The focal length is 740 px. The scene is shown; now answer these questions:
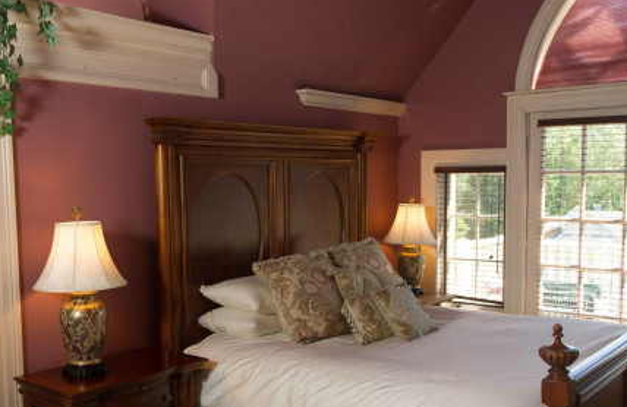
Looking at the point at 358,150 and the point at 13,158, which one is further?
the point at 358,150

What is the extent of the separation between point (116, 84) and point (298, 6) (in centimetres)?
117

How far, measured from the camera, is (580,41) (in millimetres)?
4933

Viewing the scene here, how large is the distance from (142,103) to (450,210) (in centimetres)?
266

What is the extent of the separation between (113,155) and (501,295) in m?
3.01

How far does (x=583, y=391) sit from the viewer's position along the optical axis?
264 cm

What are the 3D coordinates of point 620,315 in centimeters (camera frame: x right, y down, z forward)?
(198, 73, 483)

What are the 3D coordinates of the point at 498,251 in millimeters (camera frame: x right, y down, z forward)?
(1309, 342, 5283)

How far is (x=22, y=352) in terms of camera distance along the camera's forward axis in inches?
125

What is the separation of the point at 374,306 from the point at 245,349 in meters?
0.67

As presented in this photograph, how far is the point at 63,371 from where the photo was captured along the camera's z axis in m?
3.12

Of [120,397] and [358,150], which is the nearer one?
[120,397]

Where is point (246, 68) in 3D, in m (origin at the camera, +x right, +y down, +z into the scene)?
(-0.38, -0.77, 4.27)

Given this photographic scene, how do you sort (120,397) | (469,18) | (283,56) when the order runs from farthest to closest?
(469,18)
(283,56)
(120,397)

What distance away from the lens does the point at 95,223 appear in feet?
10.2

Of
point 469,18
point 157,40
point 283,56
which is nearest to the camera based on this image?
point 157,40

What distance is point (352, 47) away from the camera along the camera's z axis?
4789 millimetres

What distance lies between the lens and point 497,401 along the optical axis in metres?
2.63

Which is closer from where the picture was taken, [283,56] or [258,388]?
[258,388]

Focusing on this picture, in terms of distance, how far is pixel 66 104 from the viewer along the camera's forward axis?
3.34 meters

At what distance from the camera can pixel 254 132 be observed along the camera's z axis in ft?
13.6

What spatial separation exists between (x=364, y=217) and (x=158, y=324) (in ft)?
5.89

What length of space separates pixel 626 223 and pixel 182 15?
9.91 feet
